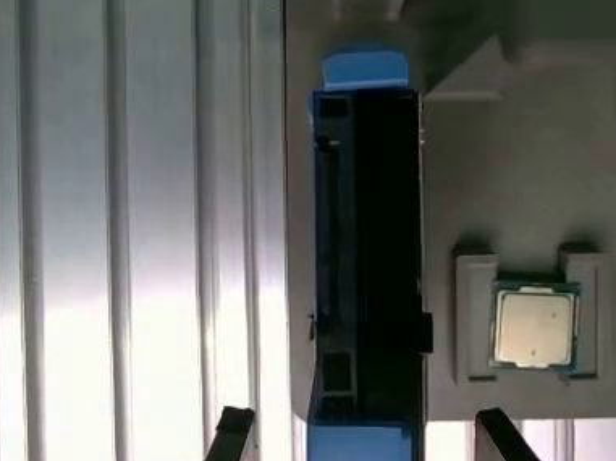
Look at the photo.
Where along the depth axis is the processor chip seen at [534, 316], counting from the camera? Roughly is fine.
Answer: Depth: 0.27 m.
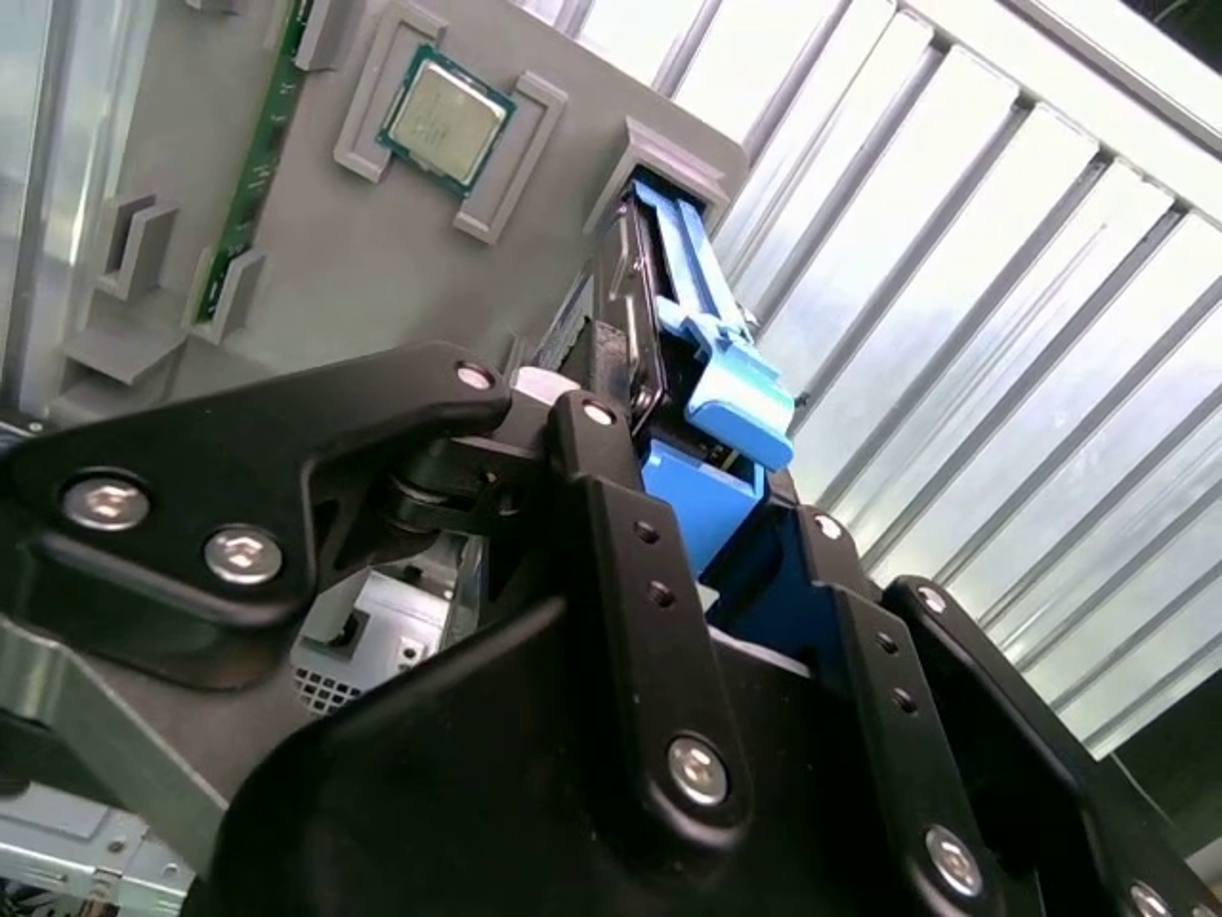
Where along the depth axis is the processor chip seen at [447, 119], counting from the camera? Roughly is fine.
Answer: Depth: 0.26 m.
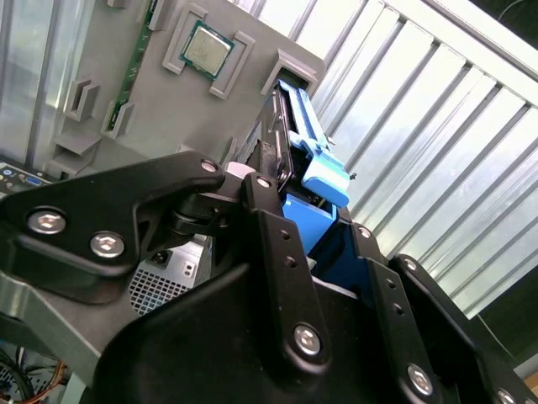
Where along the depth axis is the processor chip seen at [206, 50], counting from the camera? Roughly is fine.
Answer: Depth: 0.29 m.
